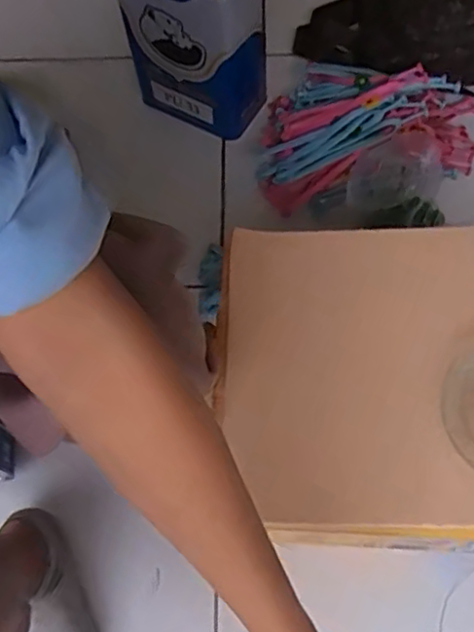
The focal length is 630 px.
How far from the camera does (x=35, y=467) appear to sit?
701mm

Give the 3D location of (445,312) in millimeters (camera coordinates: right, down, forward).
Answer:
(168, -3, 501)

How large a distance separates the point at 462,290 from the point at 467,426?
11.2cm

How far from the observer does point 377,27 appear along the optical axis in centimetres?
85.0

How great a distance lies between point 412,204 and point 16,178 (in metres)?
0.630

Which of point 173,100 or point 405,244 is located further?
point 173,100

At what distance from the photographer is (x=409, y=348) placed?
19.50 inches

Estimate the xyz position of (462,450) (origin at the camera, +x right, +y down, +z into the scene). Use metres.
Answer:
(0.163, 0.097, 0.452)

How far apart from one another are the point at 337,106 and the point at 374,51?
5.08 inches

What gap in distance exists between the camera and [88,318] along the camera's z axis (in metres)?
0.269

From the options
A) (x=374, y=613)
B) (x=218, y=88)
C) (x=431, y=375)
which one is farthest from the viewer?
(x=218, y=88)

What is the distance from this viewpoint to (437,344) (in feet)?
1.608

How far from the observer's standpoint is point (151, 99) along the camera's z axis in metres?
0.891

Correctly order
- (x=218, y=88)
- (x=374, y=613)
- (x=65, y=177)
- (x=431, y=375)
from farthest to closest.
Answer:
(x=218, y=88), (x=374, y=613), (x=431, y=375), (x=65, y=177)

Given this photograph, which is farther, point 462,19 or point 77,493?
point 462,19

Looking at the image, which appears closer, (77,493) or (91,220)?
(91,220)

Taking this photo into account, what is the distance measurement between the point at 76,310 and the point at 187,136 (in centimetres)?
66.6

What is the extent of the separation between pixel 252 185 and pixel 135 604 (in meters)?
0.515

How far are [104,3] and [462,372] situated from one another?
101.6 centimetres

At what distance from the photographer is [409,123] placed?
2.545 feet

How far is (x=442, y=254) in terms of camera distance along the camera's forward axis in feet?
1.686

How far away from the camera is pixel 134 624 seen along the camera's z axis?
2.101 ft

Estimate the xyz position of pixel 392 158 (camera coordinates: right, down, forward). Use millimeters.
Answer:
(199, -201, 789)
